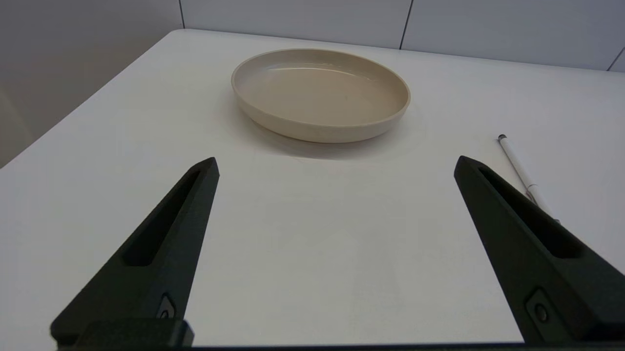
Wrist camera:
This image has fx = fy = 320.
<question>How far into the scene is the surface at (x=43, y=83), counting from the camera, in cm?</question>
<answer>67.1 cm.</answer>
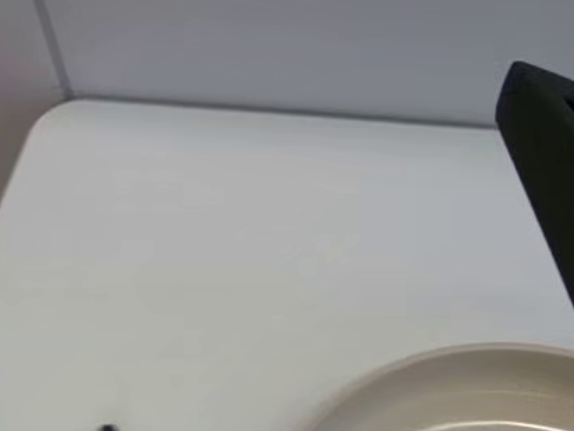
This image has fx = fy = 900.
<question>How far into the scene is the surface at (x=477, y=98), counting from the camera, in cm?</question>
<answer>49.3 cm.</answer>
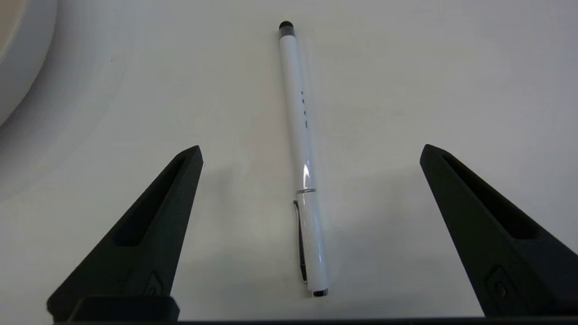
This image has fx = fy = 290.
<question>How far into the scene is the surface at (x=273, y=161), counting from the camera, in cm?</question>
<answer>15.0 cm.</answer>
